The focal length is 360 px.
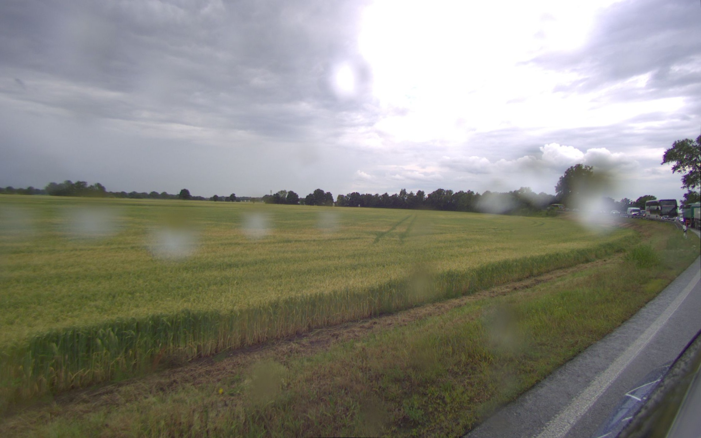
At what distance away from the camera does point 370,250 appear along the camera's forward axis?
16.6 m

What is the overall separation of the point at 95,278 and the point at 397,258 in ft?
30.7

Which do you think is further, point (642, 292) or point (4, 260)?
point (4, 260)

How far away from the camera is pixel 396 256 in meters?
14.5

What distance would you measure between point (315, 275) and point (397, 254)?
19.4ft

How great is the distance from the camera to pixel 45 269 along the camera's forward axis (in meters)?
9.83

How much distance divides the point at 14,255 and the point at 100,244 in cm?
413

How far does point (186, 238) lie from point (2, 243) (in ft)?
24.1

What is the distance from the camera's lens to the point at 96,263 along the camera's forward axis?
1104 centimetres

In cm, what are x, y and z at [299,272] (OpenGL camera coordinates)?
(-131, -157, -1025)

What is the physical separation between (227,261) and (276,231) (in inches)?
635

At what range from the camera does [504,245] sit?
20099 mm

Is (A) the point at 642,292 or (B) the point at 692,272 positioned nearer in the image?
(A) the point at 642,292

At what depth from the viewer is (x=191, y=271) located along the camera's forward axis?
1004 centimetres

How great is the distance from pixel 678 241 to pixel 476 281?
13823mm

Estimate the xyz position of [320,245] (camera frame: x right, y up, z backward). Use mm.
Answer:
(-1359, -1541, -19207)

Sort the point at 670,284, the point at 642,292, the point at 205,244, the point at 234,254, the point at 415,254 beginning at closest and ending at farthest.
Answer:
the point at 642,292 → the point at 670,284 → the point at 234,254 → the point at 415,254 → the point at 205,244

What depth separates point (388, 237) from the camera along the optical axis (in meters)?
25.6

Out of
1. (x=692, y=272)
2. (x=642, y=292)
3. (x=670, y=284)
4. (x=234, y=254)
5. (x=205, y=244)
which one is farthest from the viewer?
(x=205, y=244)

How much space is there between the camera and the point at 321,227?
35.5 m

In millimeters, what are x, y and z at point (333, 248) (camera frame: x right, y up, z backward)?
(-590, -1527, -16901)

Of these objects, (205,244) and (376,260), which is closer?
(376,260)

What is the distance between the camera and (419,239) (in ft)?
82.9
